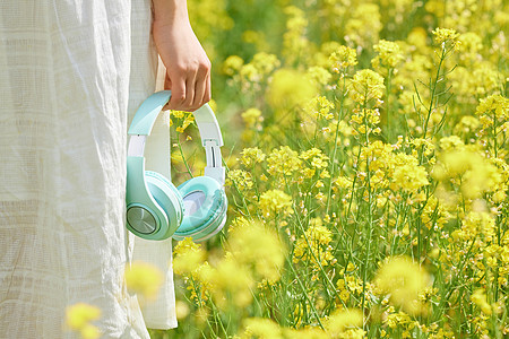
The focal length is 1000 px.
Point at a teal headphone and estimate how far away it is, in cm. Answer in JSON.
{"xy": [161, 192], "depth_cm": 117.3}
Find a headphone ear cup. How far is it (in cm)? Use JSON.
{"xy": [166, 199], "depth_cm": 117.1}
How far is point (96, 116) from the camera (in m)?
1.115
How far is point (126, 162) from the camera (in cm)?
116.2
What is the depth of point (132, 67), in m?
1.195
